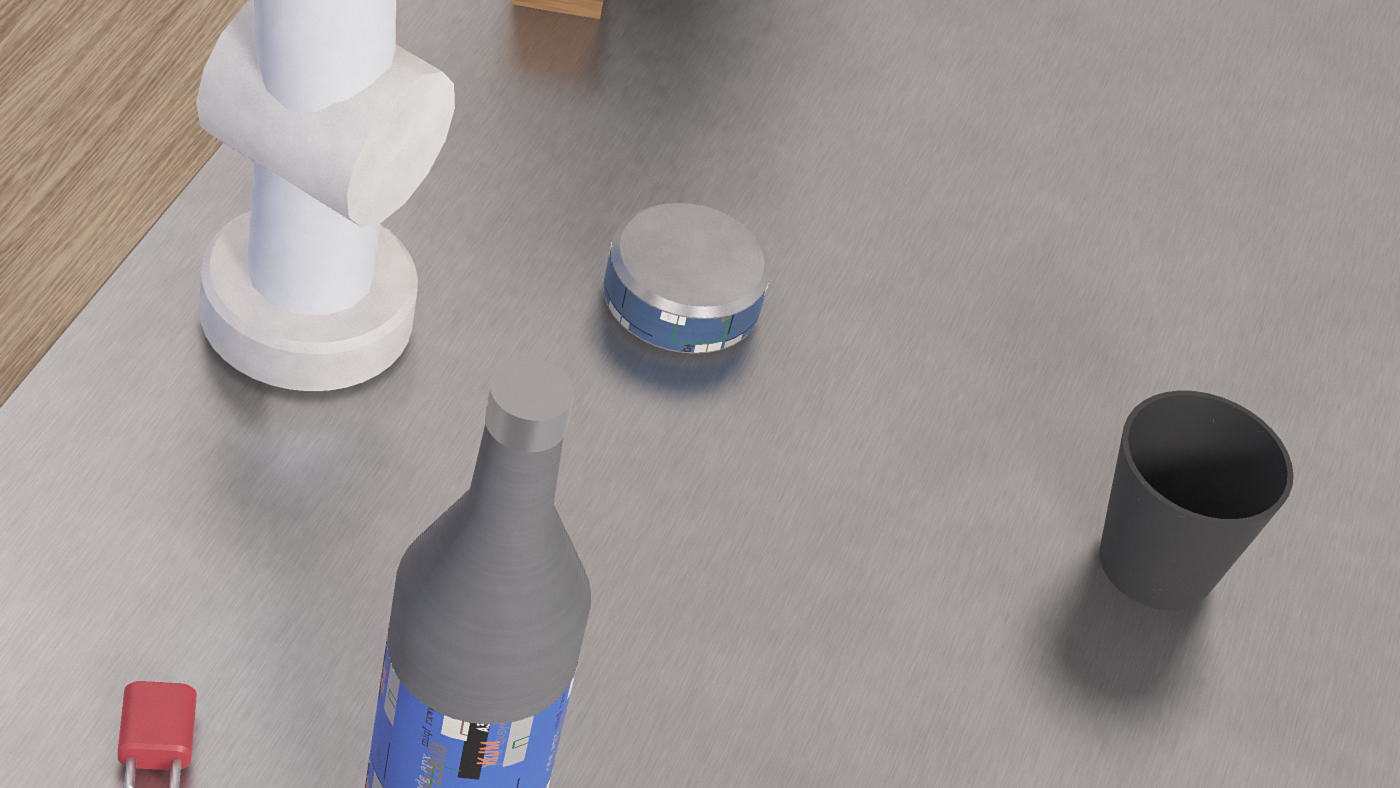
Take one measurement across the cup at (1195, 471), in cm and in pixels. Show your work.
True span ~ 10.8 cm
Opposite edges: (1108, 577), (1247, 409)
Span in the image = sqrt((1247 - 1108)**2 + (577 - 409)**2) = 218 px
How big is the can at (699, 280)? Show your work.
True span ~ 8.4 cm
Opposite edges: (608, 258), (764, 297)
Span in the image = sqrt((764 - 608)**2 + (297 - 258)**2) = 161 px
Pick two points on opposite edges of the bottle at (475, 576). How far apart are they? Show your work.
True span ~ 7.4 cm
Opposite edges: (399, 565), (590, 594)
Span in the image = sqrt((590 - 399)**2 + (594 - 565)**2) = 193 px
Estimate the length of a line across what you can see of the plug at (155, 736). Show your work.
True span ~ 3.9 cm
Opposite edges: (153, 768), (160, 682)
Span in the image = sqrt((160 - 153)**2 + (768 - 682)**2) = 86 px
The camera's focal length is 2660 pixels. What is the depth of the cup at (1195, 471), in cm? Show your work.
Depth = focal length * true span / span in the image = 2660 * 10.8 / 218 = 131.8 cm
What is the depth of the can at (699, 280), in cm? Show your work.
Depth = focal length * true span / span in the image = 2660 * 8.4 / 161 = 138.8 cm
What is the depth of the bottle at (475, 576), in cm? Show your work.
Depth = focal length * true span / span in the image = 2660 * 7.4 / 193 = 102.0 cm
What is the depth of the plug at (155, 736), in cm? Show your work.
Depth = focal length * true span / span in the image = 2660 * 3.9 / 86 = 120.6 cm
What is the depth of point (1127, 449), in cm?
128.6
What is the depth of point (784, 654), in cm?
127.1
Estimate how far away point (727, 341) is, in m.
1.393
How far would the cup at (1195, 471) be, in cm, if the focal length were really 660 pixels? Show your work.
Depth = focal length * true span / span in the image = 660 * 10.8 / 218 = 32.7 cm
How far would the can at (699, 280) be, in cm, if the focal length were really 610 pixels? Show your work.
Depth = focal length * true span / span in the image = 610 * 8.4 / 161 = 31.8 cm
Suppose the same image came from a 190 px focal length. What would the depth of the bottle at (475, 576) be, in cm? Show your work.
Depth = focal length * true span / span in the image = 190 * 7.4 / 193 = 7.3 cm
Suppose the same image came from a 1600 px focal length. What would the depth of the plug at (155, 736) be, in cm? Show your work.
Depth = focal length * true span / span in the image = 1600 * 3.9 / 86 = 72.6 cm
